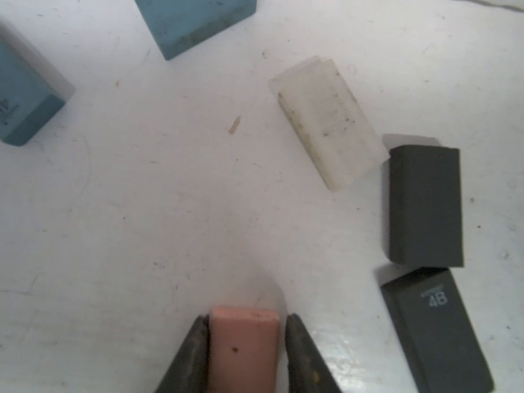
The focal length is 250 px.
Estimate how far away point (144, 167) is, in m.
0.10
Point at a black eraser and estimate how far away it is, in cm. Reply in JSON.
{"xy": [424, 168], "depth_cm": 9.6}
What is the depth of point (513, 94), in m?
0.11
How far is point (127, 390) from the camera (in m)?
0.10
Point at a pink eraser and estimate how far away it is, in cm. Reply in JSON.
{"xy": [243, 361], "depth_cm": 8.5}
